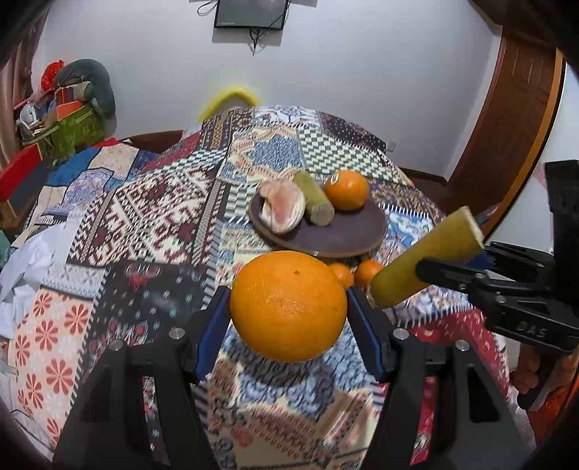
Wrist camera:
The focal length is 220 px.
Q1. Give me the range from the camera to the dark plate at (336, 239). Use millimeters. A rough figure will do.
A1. 280

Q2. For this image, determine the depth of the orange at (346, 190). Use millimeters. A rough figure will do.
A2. 306

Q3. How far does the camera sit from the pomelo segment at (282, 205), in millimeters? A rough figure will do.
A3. 264

